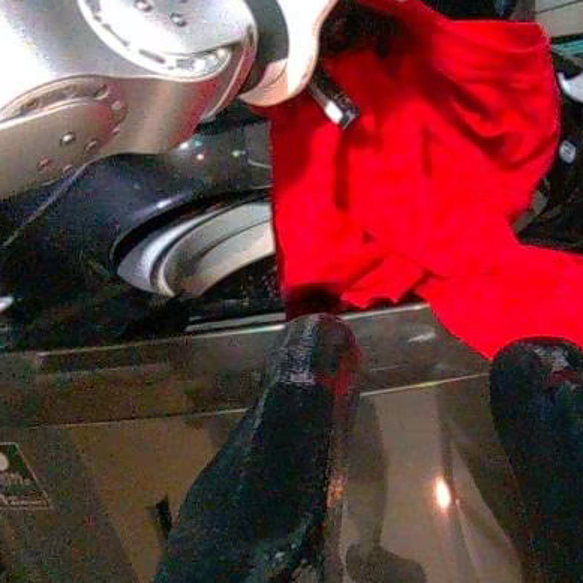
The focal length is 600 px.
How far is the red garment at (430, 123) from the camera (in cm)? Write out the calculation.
Physical size ≈ 17.6 cm
Edge pixels: (422, 3), (446, 326)
Size in the image = √((446 - 422)² + (326 - 3)²) = 324 px
Depth = focal length × physical size / size in the image = 600 × 17.6 / 324 = 32.6 cm
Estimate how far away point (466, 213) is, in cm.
34.0
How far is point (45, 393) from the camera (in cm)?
36.2
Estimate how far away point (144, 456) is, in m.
0.388
